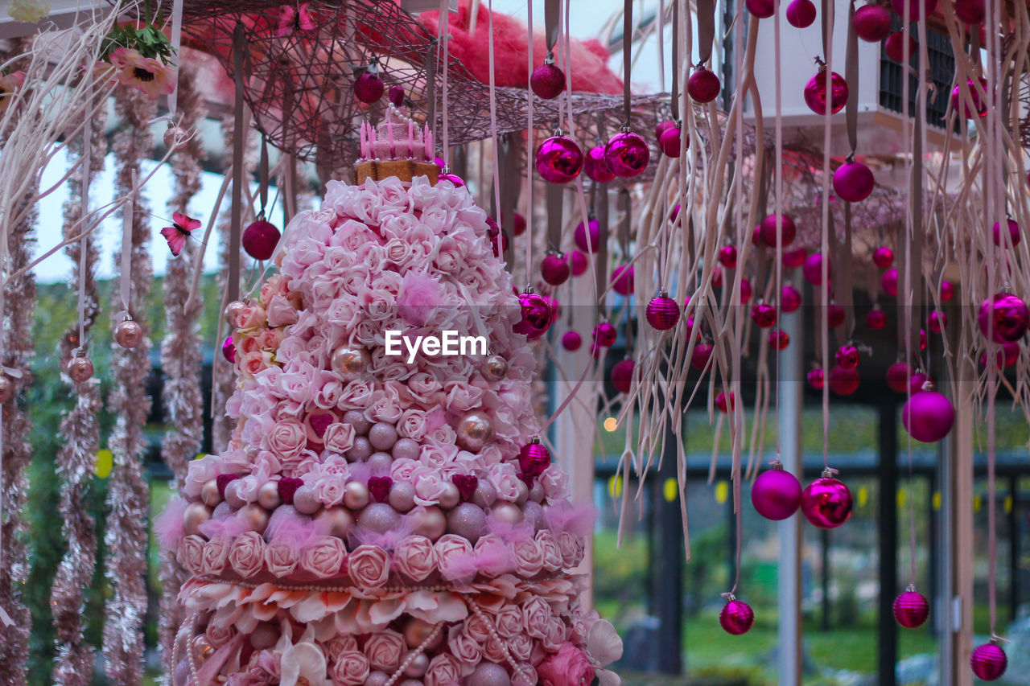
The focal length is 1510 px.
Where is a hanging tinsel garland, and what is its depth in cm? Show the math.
Position in the image: (183, 355)
Edge pixels: (170, 672), (187, 67)
Size in pixels = sqrt((187 - 170)**2 + (672 - 67)**2) = 605 px
Actual size ~ 125.0 cm
Distance from the camera = focal length * actual size / size in pixels = 1510 * 125.0 / 605 = 312.0 cm
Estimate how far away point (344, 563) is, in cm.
206.5
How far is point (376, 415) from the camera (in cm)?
215.0
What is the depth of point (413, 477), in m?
2.108
